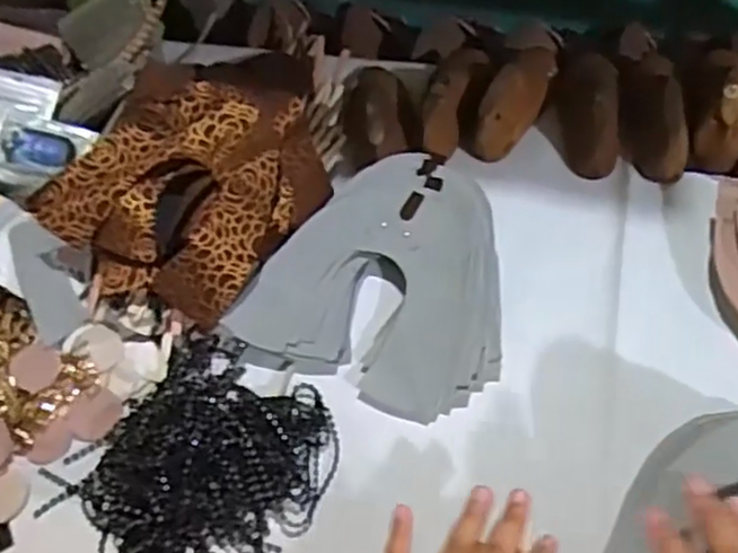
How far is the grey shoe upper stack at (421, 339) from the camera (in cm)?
57.7
